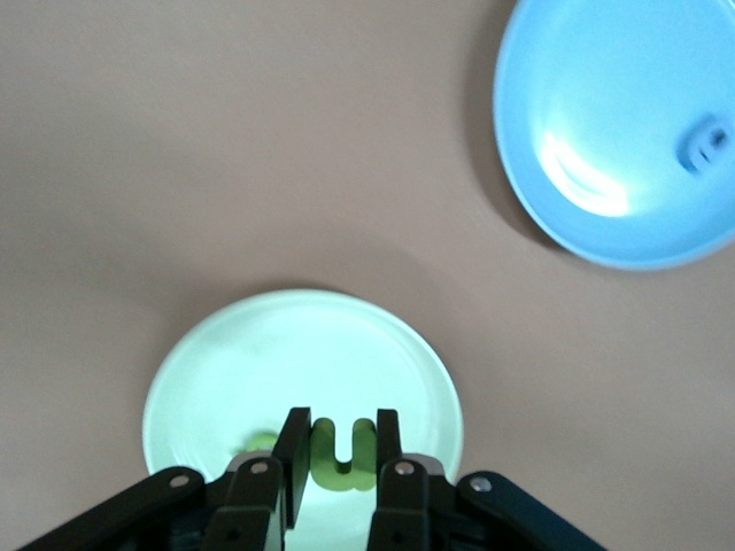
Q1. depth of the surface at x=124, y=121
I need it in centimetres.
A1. 24.5 centimetres

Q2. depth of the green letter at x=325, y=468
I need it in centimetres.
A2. 15.1 centimetres

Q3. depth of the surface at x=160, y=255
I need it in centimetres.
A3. 26.2 centimetres

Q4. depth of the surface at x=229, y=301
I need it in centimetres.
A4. 27.1 centimetres

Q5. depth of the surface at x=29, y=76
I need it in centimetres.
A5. 23.7 centimetres

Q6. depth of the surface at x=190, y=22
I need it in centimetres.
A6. 23.7 centimetres

